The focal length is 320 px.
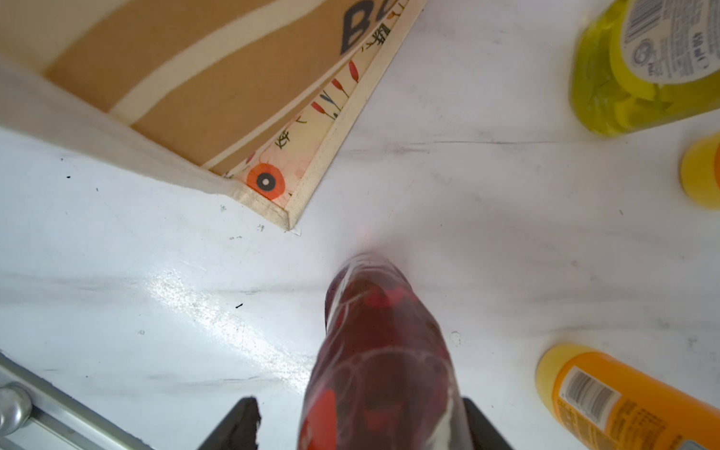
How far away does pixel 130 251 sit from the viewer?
226 mm

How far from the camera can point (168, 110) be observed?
3.58 inches

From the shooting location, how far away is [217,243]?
0.747 ft

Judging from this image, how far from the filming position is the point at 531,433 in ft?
0.760

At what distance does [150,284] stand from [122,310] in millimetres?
27

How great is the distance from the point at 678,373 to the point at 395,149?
25.7 centimetres

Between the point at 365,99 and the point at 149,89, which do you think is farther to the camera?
the point at 365,99

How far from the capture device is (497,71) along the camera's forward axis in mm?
236

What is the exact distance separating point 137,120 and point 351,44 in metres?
0.084

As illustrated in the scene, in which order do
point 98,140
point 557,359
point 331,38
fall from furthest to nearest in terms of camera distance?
point 557,359 → point 331,38 → point 98,140

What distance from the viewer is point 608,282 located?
0.772 ft

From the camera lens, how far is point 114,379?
223mm

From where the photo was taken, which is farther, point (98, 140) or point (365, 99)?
point (365, 99)

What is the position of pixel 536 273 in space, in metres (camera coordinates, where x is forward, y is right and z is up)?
(0.234, 0.128, -0.033)

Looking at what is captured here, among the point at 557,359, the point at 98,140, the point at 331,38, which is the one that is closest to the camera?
the point at 98,140

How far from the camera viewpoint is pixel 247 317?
8.94 inches

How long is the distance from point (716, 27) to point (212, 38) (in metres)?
0.213

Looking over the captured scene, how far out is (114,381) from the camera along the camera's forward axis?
223 millimetres

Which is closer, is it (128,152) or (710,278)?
(128,152)

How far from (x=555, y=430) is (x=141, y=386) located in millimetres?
302

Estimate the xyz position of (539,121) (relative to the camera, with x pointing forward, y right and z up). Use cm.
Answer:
(23.7, 12.9, 6.9)

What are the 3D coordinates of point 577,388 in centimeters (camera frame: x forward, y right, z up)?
(19.3, 13.1, -9.2)

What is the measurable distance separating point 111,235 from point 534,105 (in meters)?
0.316
